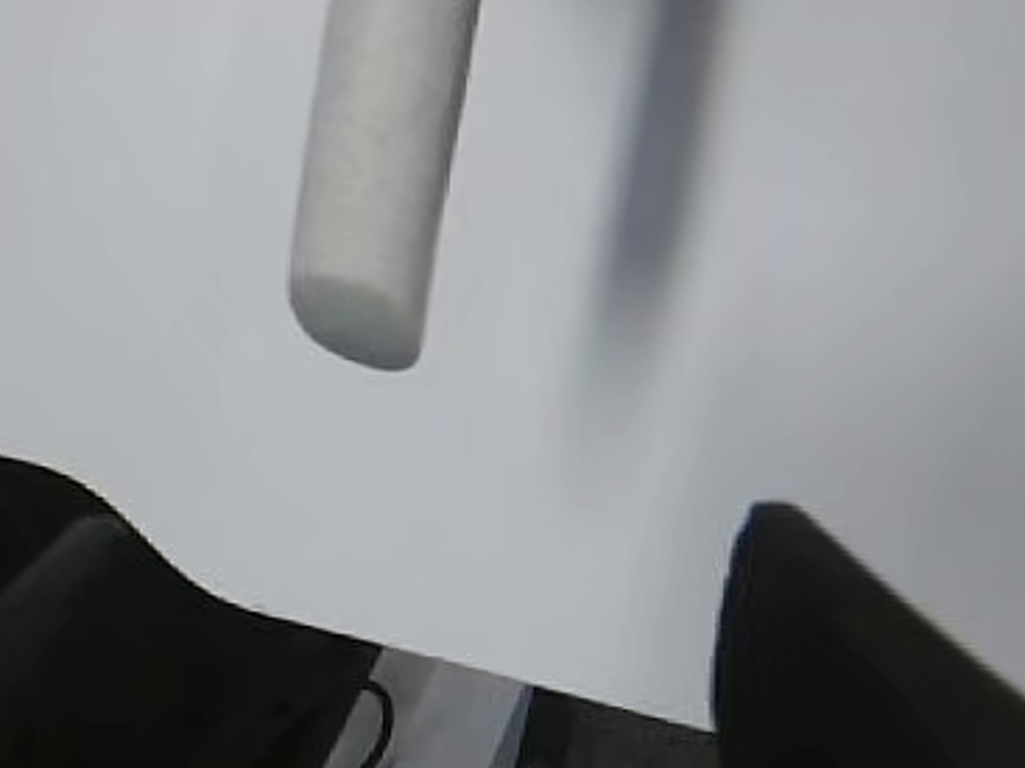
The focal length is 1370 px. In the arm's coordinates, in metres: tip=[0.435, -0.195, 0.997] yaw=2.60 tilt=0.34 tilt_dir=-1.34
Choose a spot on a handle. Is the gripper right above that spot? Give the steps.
Handle: at (389, 26)
Where the gripper would land: (634, 283)
Offset right in the picture ~ -0.021 m
Offset up in the picture ~ 0.054 m
Picture right, in the arm's axes = (cos(yaw), sin(yaw)) = (cos(2.60), sin(2.60)) = (-0.857, 0.516)
Picture up, in the arm's axes = (-sin(yaw), cos(yaw)) = (-0.516, -0.857)
Move = offset right * picture right + offset up * picture up = -0.021 * (-0.857, 0.516) + 0.054 * (-0.516, -0.857) = (-0.010, -0.057) m
New position = tip + move = (0.435, -0.195) + (-0.010, -0.057) = (0.425, -0.252) m
Distance to move = sqrt((-0.010)**2 + (-0.057)**2) = 0.058 m
Lined up (within 0.02 m)? 0.058 >= 0.02, so no
